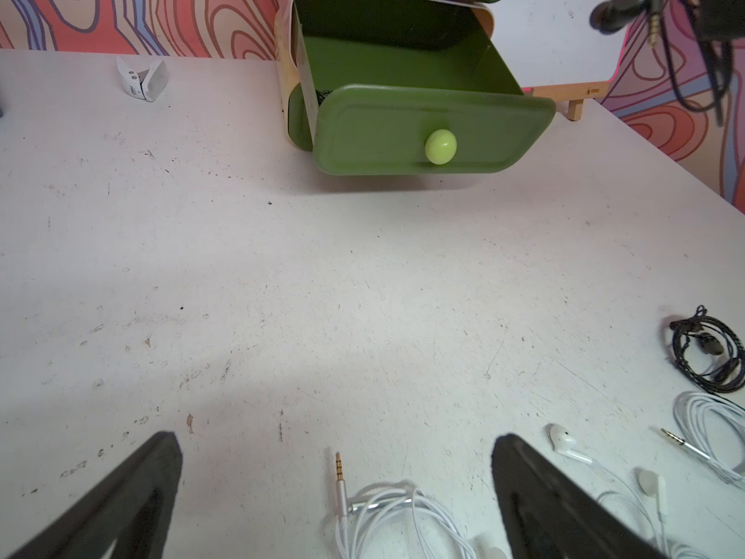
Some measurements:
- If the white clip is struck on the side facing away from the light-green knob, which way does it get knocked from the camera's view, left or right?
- Right.
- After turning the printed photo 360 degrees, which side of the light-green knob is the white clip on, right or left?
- Left.
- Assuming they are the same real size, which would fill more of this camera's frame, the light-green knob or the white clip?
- The light-green knob.
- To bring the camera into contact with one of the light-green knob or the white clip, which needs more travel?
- The white clip.
